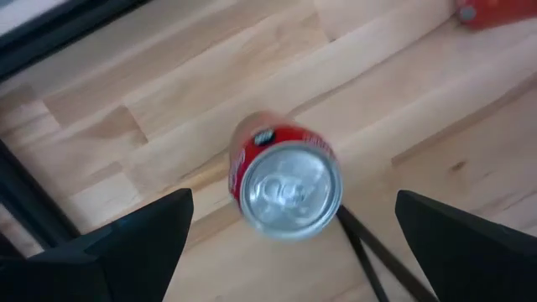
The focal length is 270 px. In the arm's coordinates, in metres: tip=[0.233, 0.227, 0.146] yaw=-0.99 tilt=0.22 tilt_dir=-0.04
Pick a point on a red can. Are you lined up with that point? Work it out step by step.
Red can: at (285, 181)
Spot straight below the gripper: (286, 185)
Gap right in the picture ≈ 0.000 m
Gap up in the picture ≈ 0.002 m
Picture right, in the arm's axes = (cos(yaw), sin(yaw)) = (cos(-0.99), sin(-0.99)) = (0.549, -0.836)
Picture up, in the arm's axes = (-sin(yaw), cos(yaw)) = (0.836, 0.549)
Move = gap right × picture right + gap up × picture up = 0.000 × (0.549, -0.836) + 0.002 × (0.836, 0.549) = (0.002, 0.001) m
Goal = tip + move = (0.233, 0.227) + (0.002, 0.001) = (0.235, 0.228) m
Distance to move = √(0.002² + 0.001²) = 0.002 m
Lined up (within 0.02 m)? 0.002 < 0.02, so yes
